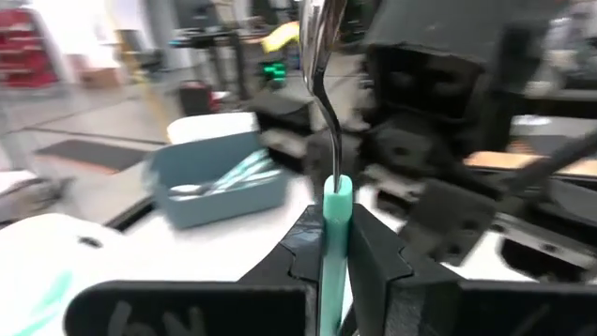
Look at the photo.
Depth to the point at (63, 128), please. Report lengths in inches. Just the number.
151.6
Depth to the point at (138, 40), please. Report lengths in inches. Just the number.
191.5
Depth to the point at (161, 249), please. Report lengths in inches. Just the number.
15.5
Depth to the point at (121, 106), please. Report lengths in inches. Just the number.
184.8
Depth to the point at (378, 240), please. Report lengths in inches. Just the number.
3.0
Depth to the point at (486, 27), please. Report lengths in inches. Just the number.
4.5
